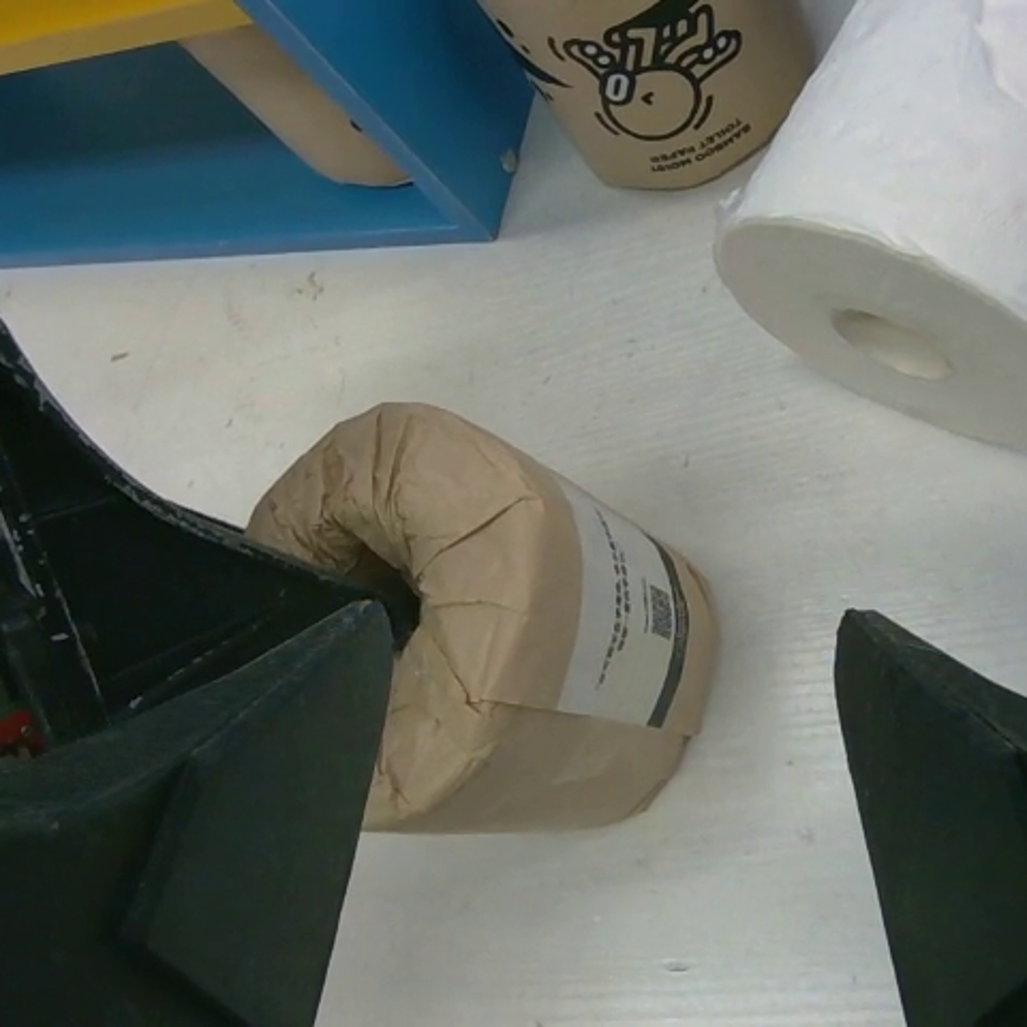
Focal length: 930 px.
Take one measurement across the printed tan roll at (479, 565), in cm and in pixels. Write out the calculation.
Actual size ≈ 13.1 cm
Endpoints: (415, 404), (584, 827)
Size in the image = √((584 - 415)² + (827 - 404)²) = 456 px
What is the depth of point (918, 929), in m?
0.108
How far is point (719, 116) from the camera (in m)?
0.334
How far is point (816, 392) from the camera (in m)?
0.322
